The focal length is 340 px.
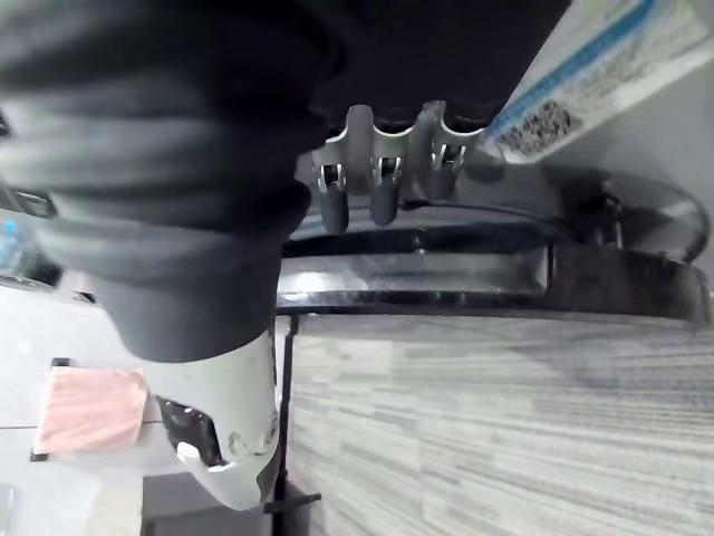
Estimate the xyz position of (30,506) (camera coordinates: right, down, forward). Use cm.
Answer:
(-106.3, 76.2, 109.1)

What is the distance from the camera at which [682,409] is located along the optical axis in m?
0.45

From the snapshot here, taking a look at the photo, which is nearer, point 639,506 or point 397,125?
point 397,125

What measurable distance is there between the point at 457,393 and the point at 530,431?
182mm

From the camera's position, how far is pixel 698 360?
445mm

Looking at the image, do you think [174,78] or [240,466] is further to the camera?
[240,466]

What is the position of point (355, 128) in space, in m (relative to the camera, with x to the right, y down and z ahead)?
(0.002, -0.047, 0.105)

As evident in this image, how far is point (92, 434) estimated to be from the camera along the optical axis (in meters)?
1.27

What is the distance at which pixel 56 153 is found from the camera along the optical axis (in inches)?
1.63

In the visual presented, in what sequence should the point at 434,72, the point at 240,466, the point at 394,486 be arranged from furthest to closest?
the point at 394,486
the point at 240,466
the point at 434,72

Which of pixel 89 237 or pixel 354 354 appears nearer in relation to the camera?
pixel 89 237

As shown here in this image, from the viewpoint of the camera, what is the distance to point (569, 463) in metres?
0.57

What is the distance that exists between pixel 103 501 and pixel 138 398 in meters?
0.37

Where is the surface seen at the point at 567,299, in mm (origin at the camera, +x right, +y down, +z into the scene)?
(83, 7, 126)

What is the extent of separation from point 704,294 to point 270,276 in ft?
0.88

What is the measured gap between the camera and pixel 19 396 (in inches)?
45.45

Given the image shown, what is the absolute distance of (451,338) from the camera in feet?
2.74

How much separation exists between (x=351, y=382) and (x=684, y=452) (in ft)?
3.00

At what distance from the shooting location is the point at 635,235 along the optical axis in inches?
7.70

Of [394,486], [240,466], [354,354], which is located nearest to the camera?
[240,466]

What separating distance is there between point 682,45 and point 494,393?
719mm

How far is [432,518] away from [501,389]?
389 millimetres

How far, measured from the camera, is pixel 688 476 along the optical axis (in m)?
0.44
